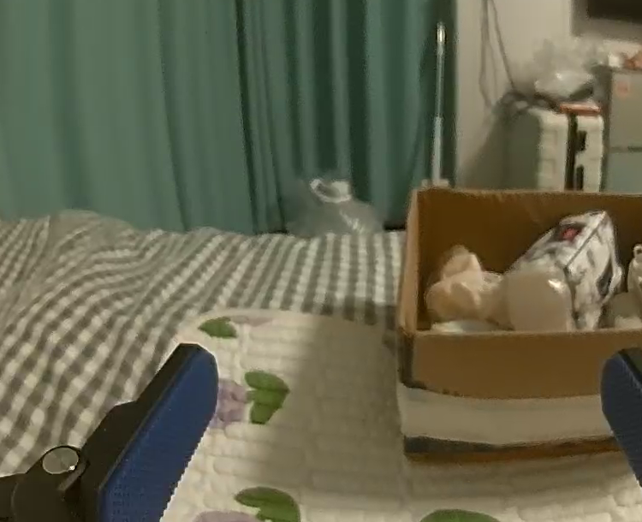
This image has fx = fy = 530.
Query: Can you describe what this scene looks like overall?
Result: An open cardboard box with several pale items and a patterned package sits on a white quilted cover with leaf and flower designs. A checked cloth is spread out beside it, and long curtains hang behind. Some luggage-like items and plastic bags are in the background, and two gripper fingers show at the lower edges.
Query: Camera-wise, the point at (x=545, y=495) or the point at (x=460, y=289), which is closer?
Result: The point at (x=545, y=495)
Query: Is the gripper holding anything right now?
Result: No, the gripper is open and there is nothing between its fingers.
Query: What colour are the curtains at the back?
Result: The curtains are a green-teal colour.
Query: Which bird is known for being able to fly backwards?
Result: The hummingbird
Query: If I'm looking through this camera, how far away is the point at (x=7, y=281) in millimeters? Roughly is fine.
Result: 559 millimeters
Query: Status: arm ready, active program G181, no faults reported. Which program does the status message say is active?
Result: G181
